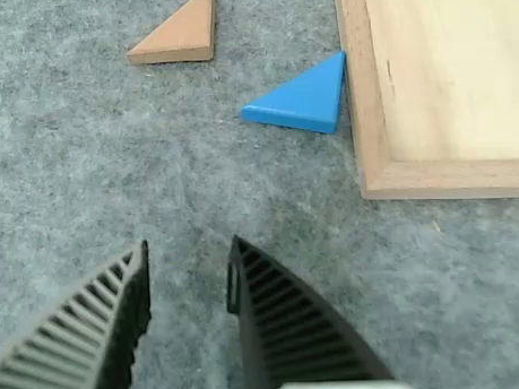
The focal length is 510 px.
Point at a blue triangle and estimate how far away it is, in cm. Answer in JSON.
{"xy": [305, 100], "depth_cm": 18.7}
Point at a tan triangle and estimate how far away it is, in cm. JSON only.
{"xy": [183, 35], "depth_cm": 20.4}
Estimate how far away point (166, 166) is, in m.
0.190
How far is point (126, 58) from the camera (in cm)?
21.4
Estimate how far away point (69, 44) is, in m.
0.220
